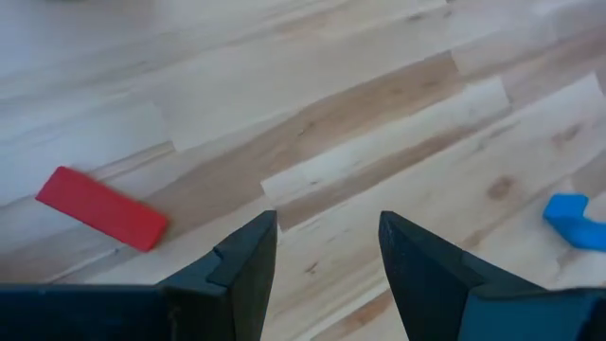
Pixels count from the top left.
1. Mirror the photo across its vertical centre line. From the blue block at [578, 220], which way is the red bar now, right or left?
right
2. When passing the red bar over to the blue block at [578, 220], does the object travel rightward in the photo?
yes
